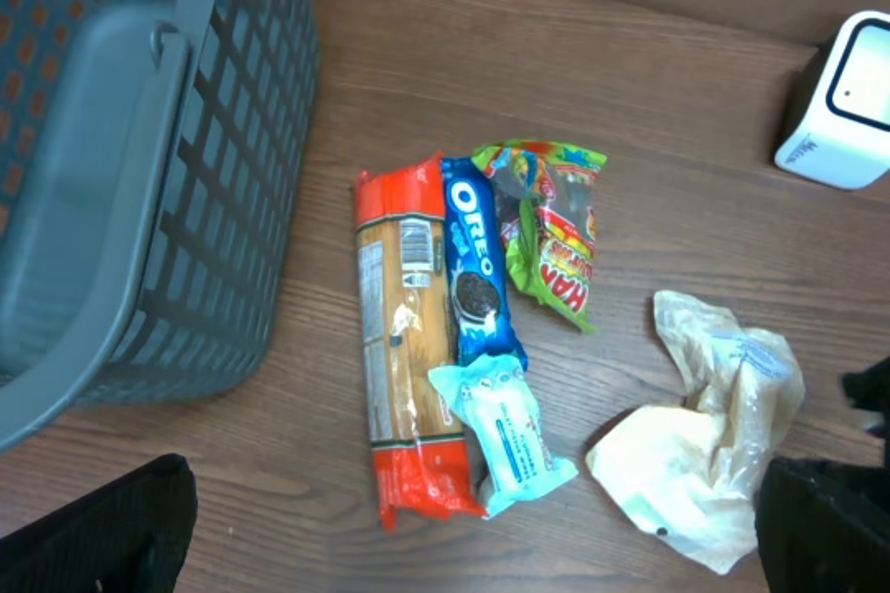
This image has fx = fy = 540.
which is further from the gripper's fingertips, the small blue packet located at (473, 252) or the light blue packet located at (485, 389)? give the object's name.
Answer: The small blue packet
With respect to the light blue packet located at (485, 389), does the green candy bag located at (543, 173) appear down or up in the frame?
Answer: Up
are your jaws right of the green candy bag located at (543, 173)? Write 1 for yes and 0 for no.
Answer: 0
